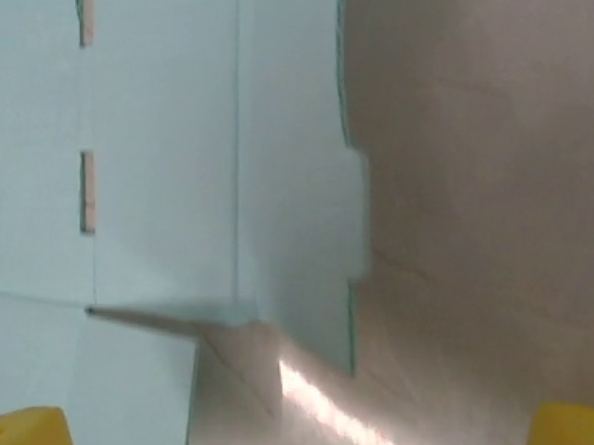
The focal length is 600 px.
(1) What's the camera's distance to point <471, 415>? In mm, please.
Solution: The camera is 111 mm from point <471, 415>.
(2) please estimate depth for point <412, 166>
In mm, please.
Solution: Its depth is about 112 mm.
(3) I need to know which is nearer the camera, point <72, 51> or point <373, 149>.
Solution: point <373, 149>
